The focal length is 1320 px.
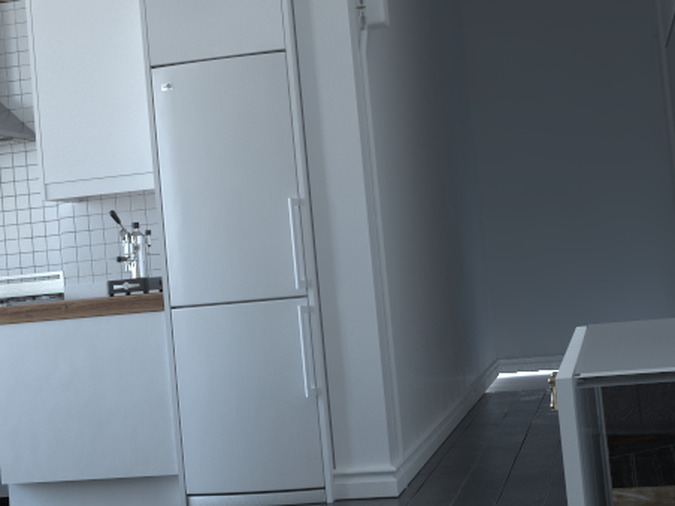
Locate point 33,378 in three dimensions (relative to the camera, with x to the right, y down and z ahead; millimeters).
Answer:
(-1268, 521, 5491)

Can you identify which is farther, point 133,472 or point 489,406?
point 489,406

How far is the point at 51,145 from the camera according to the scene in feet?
19.0

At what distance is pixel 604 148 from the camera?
9.79 meters

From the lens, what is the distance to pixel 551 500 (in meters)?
4.88

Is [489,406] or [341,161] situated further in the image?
[489,406]

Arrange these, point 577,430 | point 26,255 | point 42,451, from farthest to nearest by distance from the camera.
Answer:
point 26,255, point 42,451, point 577,430

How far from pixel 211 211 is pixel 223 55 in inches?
25.0

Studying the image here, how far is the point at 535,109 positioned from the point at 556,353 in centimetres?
182

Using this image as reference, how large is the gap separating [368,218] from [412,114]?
5.51 ft

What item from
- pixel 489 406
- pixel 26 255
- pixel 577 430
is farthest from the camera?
pixel 489 406

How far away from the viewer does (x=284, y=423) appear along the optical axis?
525 centimetres

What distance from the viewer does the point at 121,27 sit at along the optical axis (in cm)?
573

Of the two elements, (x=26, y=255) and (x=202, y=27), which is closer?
(x=202, y=27)

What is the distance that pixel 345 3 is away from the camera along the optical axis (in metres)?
5.28

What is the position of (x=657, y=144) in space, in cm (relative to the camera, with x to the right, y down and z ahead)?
(236, -81, 971)

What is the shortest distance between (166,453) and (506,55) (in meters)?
5.47

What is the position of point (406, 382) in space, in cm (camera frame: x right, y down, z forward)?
(30, 57, 583)

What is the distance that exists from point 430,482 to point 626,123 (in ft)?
16.4

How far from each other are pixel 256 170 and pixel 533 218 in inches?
196

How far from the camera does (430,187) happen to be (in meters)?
7.25

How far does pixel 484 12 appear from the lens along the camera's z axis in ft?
32.7

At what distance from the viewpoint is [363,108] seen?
17.8ft
